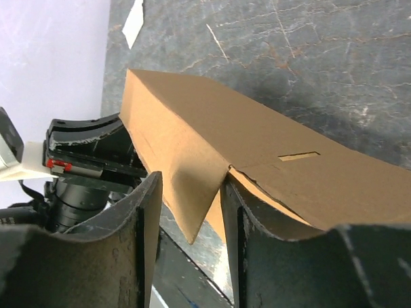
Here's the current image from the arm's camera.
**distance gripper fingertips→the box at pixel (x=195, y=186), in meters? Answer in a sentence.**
Measured from the fingertips, the box at pixel (x=195, y=186) is 0.008 m away.

